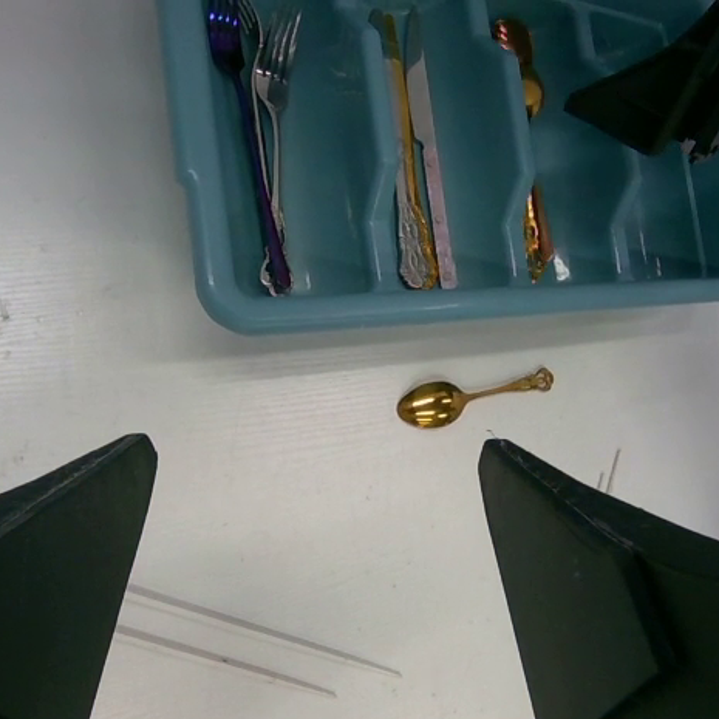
### If every pixel's x is replaced by image width minus x, does the gold utensil located at (x=433, y=405) then sit to the left or right of the silver fork located at (x=272, y=68)?
Left.

### A horizontal scan of the image sees the silver fork located at (x=272, y=68) before the gold utensil located at (x=433, y=405). At which edge, right or left, does the scan finish?
Right.

